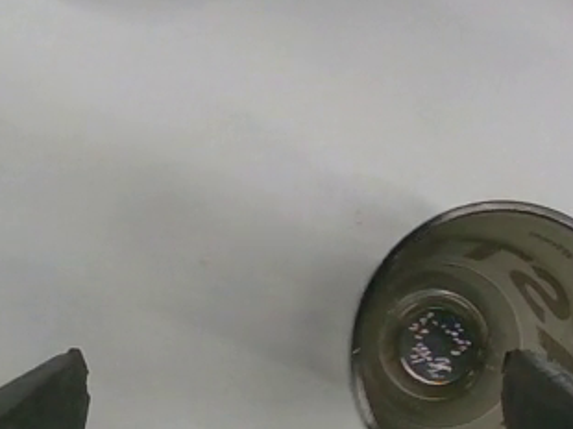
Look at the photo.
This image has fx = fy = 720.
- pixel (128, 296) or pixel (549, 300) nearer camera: Pixel (549, 300).
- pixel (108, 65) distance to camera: 30.6cm.
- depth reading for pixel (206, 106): 30.4cm.
